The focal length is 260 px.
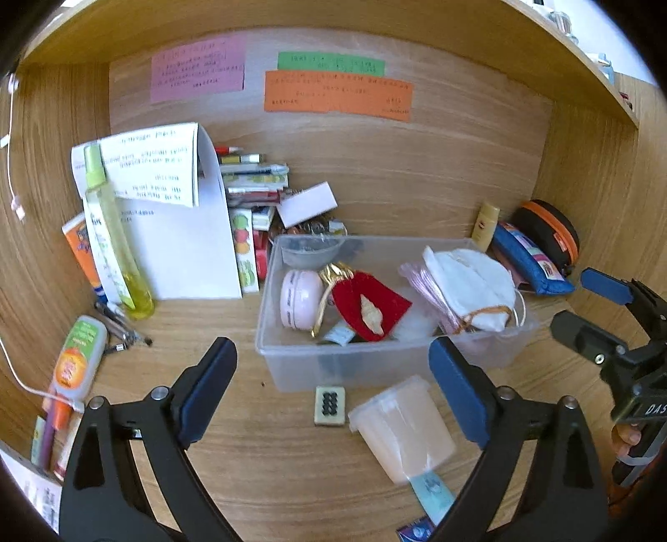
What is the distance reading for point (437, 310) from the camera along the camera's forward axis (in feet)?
0.76

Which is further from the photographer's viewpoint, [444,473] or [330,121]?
[330,121]

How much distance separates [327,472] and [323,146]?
14.99 inches

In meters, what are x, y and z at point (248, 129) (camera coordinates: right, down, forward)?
(-0.118, -0.196, 0.304)

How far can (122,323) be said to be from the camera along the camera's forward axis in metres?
0.24

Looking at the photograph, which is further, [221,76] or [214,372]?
[221,76]

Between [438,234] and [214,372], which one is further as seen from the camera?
[438,234]

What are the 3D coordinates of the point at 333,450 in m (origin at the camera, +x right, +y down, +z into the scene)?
(0.000, 0.146, 0.170)

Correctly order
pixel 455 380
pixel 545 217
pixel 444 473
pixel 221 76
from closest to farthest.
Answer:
pixel 455 380 < pixel 444 473 < pixel 221 76 < pixel 545 217

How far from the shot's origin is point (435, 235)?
1.467 ft

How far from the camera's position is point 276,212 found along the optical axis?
31.4 cm

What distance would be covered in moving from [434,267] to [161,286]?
32.7 centimetres

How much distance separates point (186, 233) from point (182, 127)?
0.13 m

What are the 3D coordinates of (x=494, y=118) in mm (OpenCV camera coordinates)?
(278, -263, 320)

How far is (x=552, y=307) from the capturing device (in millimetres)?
320

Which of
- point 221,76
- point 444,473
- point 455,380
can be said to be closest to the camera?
point 455,380

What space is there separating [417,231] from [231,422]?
40.3 cm

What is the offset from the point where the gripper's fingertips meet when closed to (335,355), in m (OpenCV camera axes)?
(0.002, 0.026, 0.044)

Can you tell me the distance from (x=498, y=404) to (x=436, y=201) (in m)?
0.40

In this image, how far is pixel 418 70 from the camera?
27.4cm

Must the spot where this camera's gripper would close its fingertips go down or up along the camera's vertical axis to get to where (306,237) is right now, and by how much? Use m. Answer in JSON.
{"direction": "up", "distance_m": 0.073}

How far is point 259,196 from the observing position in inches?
10.10

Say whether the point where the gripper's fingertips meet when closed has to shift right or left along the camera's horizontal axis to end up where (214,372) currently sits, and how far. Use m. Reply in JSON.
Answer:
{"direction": "left", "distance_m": 0.044}

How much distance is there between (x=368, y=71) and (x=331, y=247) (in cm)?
25.4

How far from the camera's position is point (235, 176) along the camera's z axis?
0.26m

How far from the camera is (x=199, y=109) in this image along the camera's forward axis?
0.890ft

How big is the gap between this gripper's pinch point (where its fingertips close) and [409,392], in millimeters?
72
